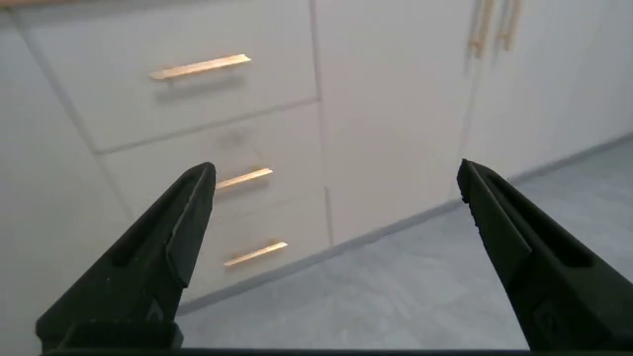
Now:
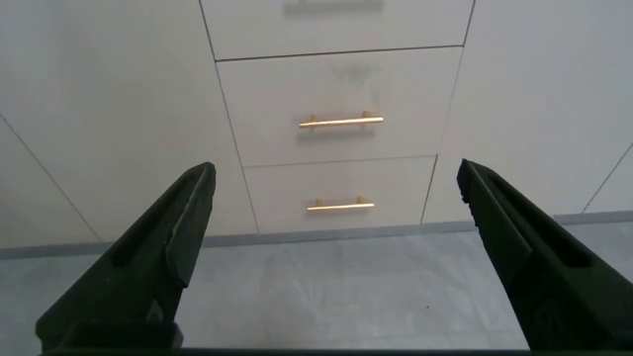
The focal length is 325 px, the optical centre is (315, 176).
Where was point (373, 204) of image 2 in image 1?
[285, 243]
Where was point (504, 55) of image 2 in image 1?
[353, 99]
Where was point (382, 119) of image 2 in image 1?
[271, 171]
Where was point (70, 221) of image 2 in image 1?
out of view
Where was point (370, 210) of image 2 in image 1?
[284, 249]
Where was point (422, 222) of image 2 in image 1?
[334, 244]
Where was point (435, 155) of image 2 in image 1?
[324, 188]
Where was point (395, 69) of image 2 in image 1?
[269, 128]
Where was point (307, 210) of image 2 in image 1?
[225, 266]
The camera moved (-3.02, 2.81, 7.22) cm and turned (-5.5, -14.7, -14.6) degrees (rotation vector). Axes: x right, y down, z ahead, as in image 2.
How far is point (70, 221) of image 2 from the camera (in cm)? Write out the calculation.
In image 1: out of view, so can't triangulate
Depth ≈ 76.9 cm
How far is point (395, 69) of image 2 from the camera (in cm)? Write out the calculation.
In image 1: (269, 128)
Lens distortion: small
Corrected for the turn = (269, 128) rotated by (5.5, 14.7, 14.6) degrees = (370, 96)
Disparity in y = 96 - 69 = 27 px
Pixels from centre = 96 - 176 = -80 px
Depth = (focal length × move down - pixels from centre × move ahead) / disparity = (325 × 2.81 - (-80) × 7.22) / 27 = (913.25 - (-577.6)) / 27 = 1490.85 / 27 = 55.2 cm
